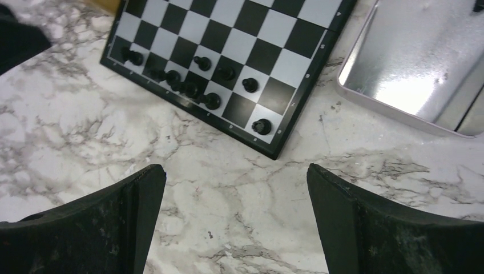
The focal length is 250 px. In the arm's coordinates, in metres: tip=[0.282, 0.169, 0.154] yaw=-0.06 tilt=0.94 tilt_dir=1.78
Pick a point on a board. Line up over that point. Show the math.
Board: pixel (264, 40)
Where the gripper would land: (279, 158)
Gap right in the picture: about -0.012 m
Gap up in the picture: about 0.127 m
Picture right, in the arm's axes = (cos(yaw), sin(yaw)) = (cos(-0.06), sin(-0.06)) = (0.998, -0.060)
Picture up, in the arm's axes = (-sin(yaw), cos(yaw)) = (0.060, 0.998)
Move = gap right * picture right + gap up * picture up = -0.012 * (0.998, -0.060) + 0.127 * (0.060, 0.998) = (-0.004, 0.127) m
New position = tip + move = (0.282, 0.169) + (-0.004, 0.127) = (0.278, 0.296) m
Length of the move = sqrt((-0.004)^2 + 0.127^2) = 0.127 m
Lined up to begin with (within 0.02 m)? 0.127 >= 0.02, so no
